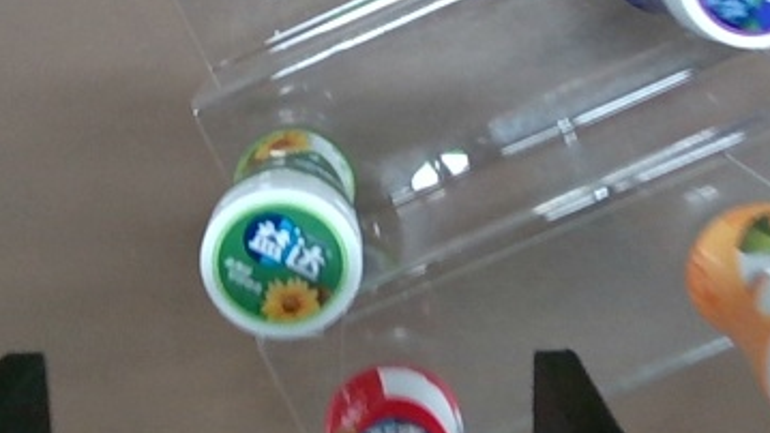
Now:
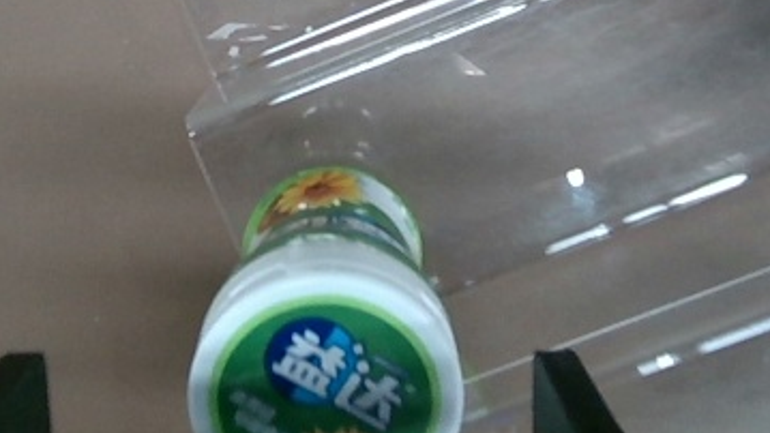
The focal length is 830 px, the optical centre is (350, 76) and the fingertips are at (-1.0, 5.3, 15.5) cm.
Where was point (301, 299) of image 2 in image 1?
[263, 203]
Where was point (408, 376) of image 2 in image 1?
[327, 246]
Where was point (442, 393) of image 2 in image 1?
[348, 255]
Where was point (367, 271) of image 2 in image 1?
[305, 187]
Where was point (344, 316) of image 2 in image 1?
[289, 212]
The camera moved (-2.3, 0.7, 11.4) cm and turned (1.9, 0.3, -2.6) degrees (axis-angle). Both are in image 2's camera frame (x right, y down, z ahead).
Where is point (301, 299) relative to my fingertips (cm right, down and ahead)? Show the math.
Same point in image 1: (263, 203)
Lens distortion: small
With the camera's turn undone = (263, 203) rotated by (-1.9, -0.3, 2.6) degrees = (252, 227)
Parallax in y = 227 - 299 = -72 px
Pixels from centre = 227 - 76 = 151 px
Depth = (focal length · move down - pixels from centre · move ahead) / parallax = (830 · 0.7 - 151 · 11.4) / (-72) = (581 - 1721.4) / (-72) = -1140.4 / (-72) = 15.8 cm
Right of the camera = (x - centre x) · depth / focal length = (301 - 350) · 15.8 / 830 = -0.9 cm
Down from the camera = (y - centre y) · depth / focal length = (299 - 76) · 15.8 / 830 = 4.2 cm
From the fingertips = (right, down, depth) - fingertips = (-0.9, 4.2, 15.8) - (-1.0, 5.3, 15.5) = (0.1, -1.1, 0.3) cm
Between the fingers? maybe
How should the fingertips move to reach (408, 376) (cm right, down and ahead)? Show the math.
Same point in image 1: (327, 246)
Lens distortion: small
With the camera's turn undone = (327, 246) rotated by (-1.9, -0.3, 2.6) degrees = (314, 274)
Parallax in y = 274 - 376 = -102 px
Pixels from centre = 274 - 76 = 198 px
Depth = (focal length · move down - pixels from centre · move ahead) / parallax = (830 · 0.7 - 198 · 11.4) / (-102) = (581 - 2257.2) / (-102) = -1676.2 / (-102) = 16.4 cm
Right of the camera = (x - centre x) · depth / focal length = (408 - 350) · 16.4 / 830 = 1.1 cm
Down from the camera = (y - centre y) · depth / focal length = (376 - 76) · 16.4 / 830 = 5.9 cm
From the fingertips = (right, down, depth) - fingertips = (1.1, 5.9, 16.4) - (-1.0, 5.3, 15.5) = (2.1, 0.6, 0.9) cm
Between the fingers? maybe
